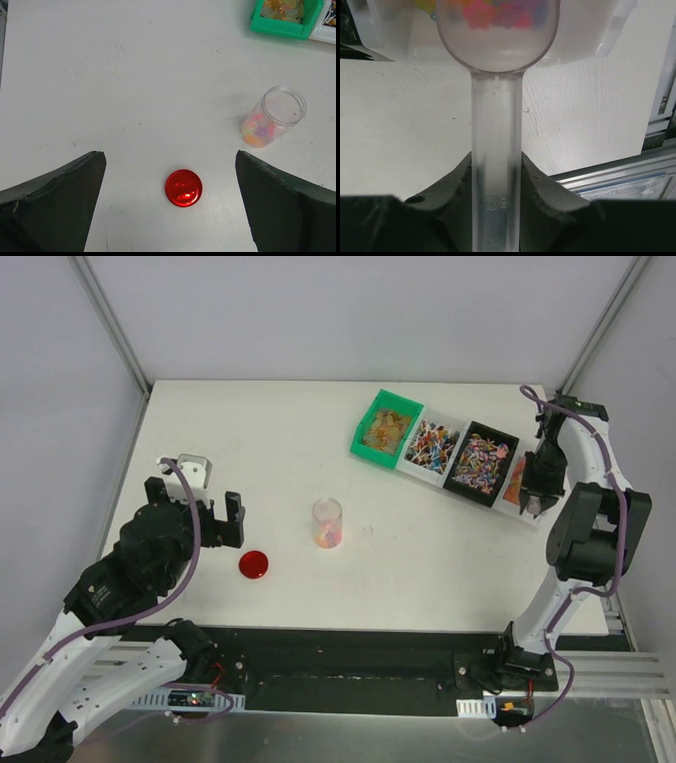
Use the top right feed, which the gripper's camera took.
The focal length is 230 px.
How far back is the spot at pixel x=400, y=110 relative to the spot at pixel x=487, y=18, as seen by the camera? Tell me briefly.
Looks like 13.6 cm.
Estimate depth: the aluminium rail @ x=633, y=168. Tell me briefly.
38.9 cm.
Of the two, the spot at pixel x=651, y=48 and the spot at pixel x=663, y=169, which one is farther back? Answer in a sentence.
The spot at pixel x=663, y=169 is further.
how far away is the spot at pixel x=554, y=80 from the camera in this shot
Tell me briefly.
Around 22.7 cm.
